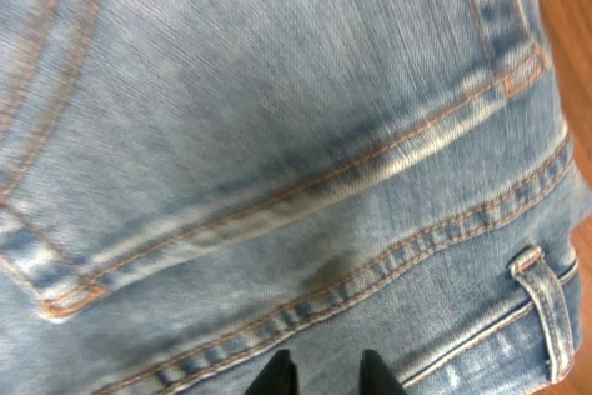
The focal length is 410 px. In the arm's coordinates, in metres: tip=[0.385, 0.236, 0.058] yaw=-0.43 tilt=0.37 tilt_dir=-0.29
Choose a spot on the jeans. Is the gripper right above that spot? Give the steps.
Jeans: at (245, 176)
Where the gripper would land: (263, 245)
Error right in the picture: about -0.005 m
Error up in the picture: about 0.028 m
Picture right, in the arm's axes = (cos(yaw), sin(yaw)) = (cos(-0.43), sin(-0.43)) = (0.909, -0.417)
Picture up, in the arm's axes = (-sin(yaw), cos(yaw)) = (0.417, 0.909)
Move = error right * picture right + error up * picture up = -0.005 * (0.909, -0.417) + 0.028 * (0.417, 0.909) = (0.007, 0.028) m
Target = tip + move = (0.385, 0.236) + (0.007, 0.028) = (0.392, 0.264) m
Length of the move = sqrt(0.007^2 + 0.028^2) = 0.029 m
Lined up (within 0.02 m)? 0.029 >= 0.02, so no
